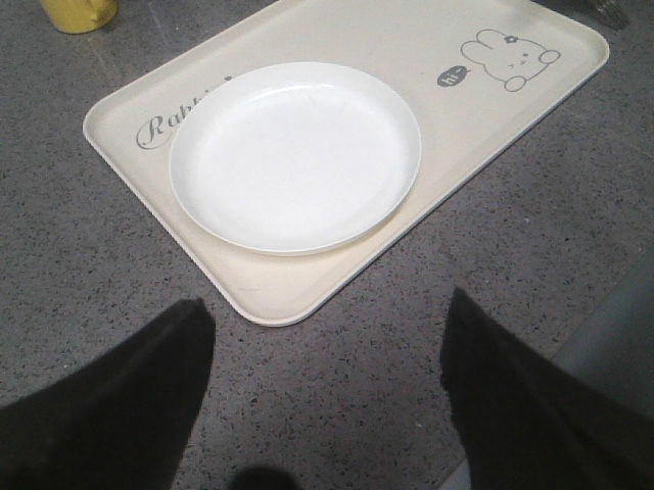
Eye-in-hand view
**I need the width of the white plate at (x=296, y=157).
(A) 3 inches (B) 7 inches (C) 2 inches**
(B) 7 inches

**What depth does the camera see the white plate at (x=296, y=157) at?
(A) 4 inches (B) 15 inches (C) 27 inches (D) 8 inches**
(B) 15 inches

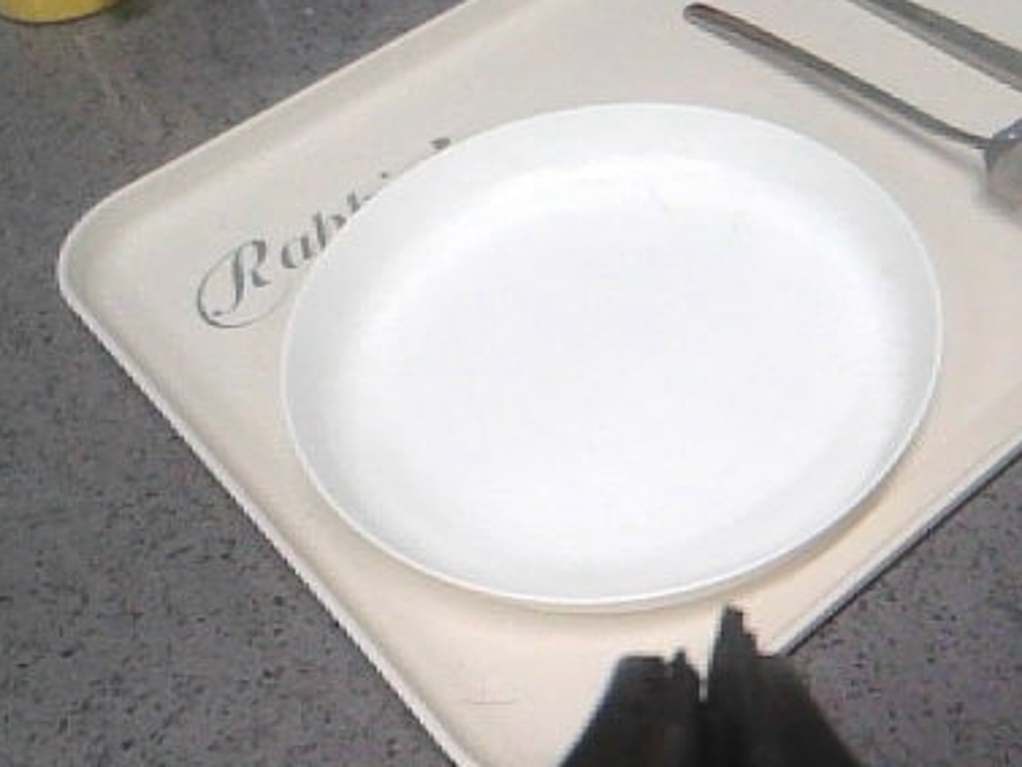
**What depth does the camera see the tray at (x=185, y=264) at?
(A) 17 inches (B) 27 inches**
(A) 17 inches

